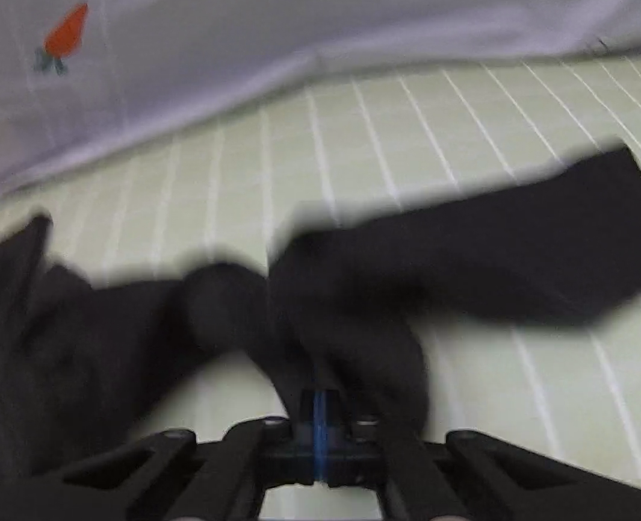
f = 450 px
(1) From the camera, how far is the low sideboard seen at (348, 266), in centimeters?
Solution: I don't see any low sideboard in this image.
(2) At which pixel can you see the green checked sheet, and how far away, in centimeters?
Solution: (585, 414), 15.0 centimetres
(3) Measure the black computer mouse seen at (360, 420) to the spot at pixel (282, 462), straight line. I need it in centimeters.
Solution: I don't see any black computer mouse in this image.
